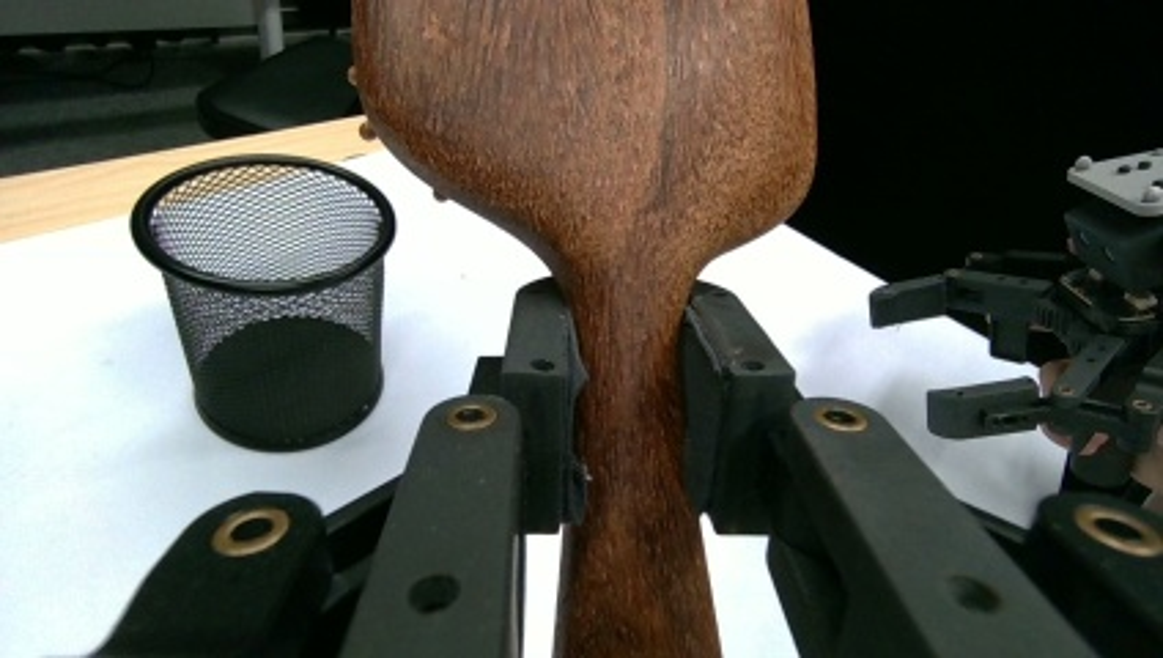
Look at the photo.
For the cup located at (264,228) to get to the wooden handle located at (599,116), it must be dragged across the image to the right.
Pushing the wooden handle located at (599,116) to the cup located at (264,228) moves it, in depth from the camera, farther
